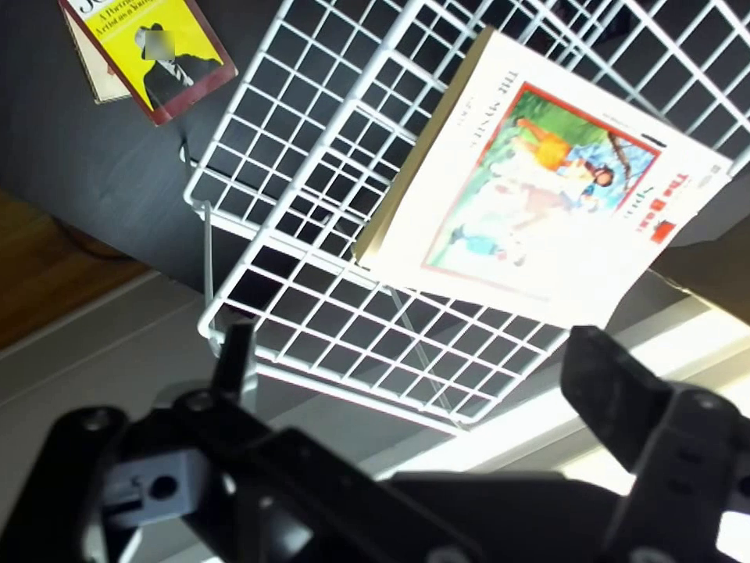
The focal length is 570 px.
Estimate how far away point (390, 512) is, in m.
0.077
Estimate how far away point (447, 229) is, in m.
0.320
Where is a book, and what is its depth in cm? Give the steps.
Pixel: (549, 186)
Edges: (487, 305), (609, 94)
Size in pixels = √((609 − 487)² + (305 − 94)²) = 244 px
True size ≈ 13.4 cm
Distance = focal length × true size ÷ size in pixels = 570 × 13.4 ÷ 244 = 31.3 cm
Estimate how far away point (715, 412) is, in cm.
11.1
